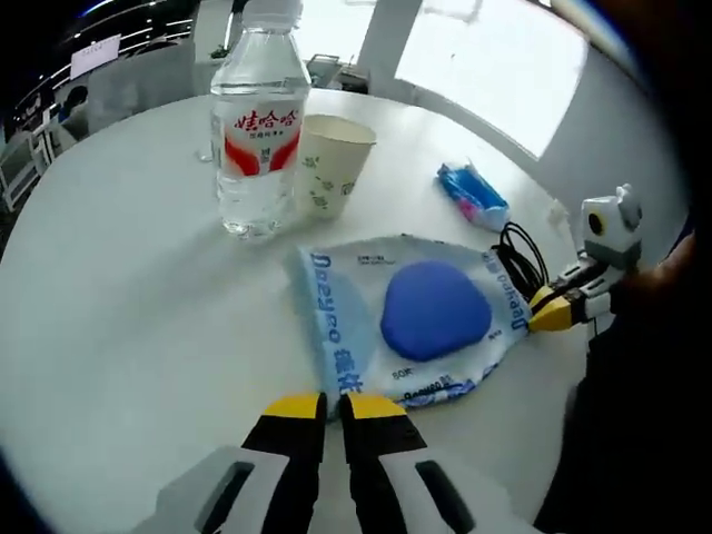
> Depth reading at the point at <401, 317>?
~147 mm
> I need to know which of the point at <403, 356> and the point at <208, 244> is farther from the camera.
the point at <208, 244>
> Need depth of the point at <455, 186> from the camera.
~295 mm
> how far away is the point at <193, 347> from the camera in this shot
~124 mm
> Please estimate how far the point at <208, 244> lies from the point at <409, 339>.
~170 mm
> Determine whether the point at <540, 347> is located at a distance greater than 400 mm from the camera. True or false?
false
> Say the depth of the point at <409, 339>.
~143 mm
